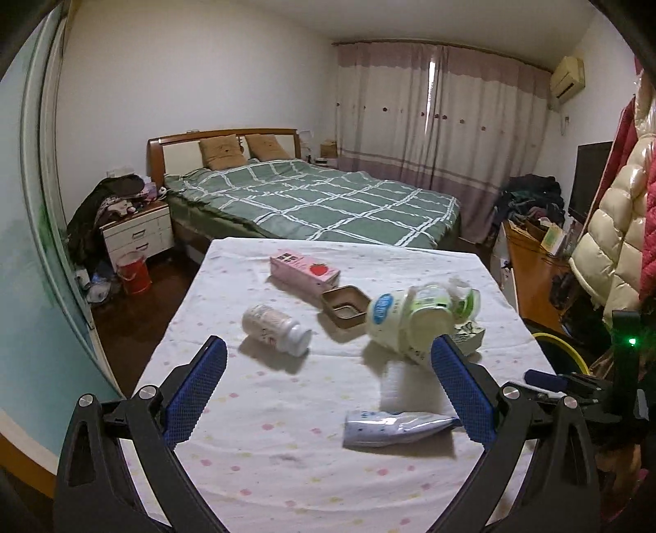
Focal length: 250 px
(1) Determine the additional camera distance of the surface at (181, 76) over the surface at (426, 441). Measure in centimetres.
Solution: about 131 centimeters
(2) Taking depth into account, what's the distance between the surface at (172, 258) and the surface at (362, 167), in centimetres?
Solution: about 266 centimeters
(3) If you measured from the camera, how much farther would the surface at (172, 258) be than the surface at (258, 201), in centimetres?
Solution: about 39 centimeters
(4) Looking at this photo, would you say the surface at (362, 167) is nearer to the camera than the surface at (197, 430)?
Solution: no
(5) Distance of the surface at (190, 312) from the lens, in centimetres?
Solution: about 36 centimeters
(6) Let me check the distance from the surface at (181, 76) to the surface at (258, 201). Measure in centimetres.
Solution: about 166 centimeters
